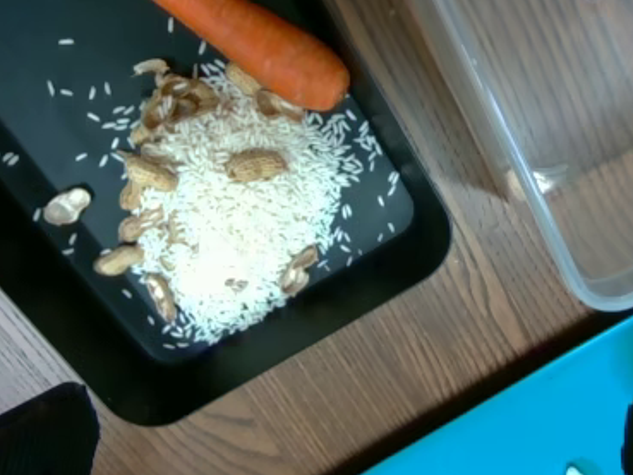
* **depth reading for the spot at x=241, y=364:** 11.6 inches
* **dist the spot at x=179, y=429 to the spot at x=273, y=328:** 3.5 inches
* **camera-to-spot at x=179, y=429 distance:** 13.0 inches
